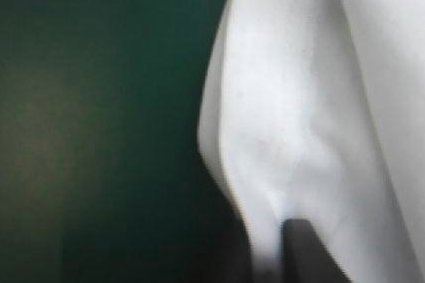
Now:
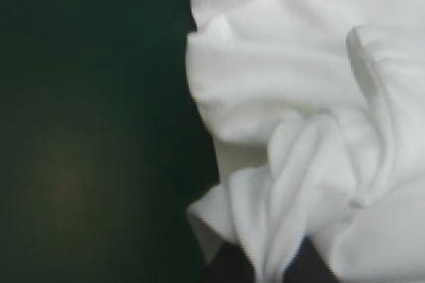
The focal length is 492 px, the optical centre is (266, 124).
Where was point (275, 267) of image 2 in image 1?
moved
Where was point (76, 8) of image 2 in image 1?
out of view
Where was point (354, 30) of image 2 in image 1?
out of view
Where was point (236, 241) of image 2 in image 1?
on the gripper
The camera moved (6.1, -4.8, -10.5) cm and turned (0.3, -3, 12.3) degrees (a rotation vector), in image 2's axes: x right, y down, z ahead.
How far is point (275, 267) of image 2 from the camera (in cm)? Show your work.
Same point in image 1: it moved, so can't triangulate
Depth by eye ≈ 9.6 cm
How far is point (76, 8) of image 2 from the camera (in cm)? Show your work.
Same point in image 1: out of view, so can't triangulate
Depth by eye ≈ 21.7 cm
